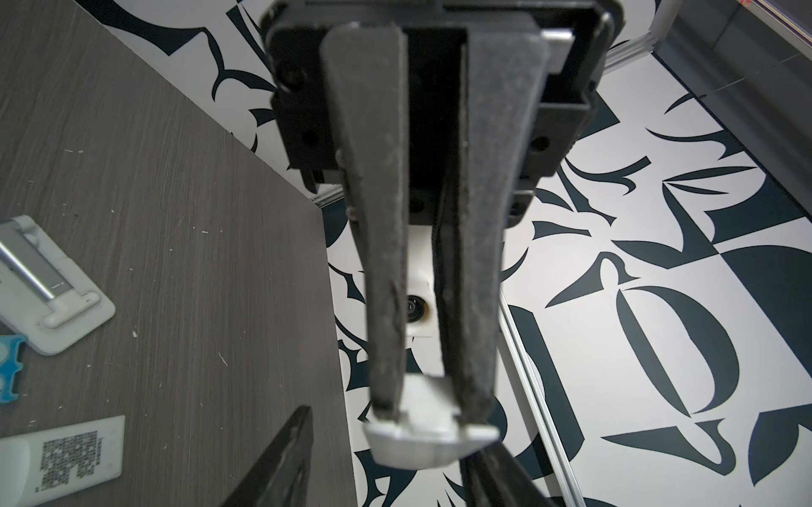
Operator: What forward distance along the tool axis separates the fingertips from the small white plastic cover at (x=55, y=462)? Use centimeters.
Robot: 7.3
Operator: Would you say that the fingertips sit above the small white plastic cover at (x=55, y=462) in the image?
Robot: yes
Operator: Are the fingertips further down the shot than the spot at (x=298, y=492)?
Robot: no
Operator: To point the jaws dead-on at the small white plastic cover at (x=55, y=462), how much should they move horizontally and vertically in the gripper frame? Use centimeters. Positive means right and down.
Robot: (-26.2, 15.0)
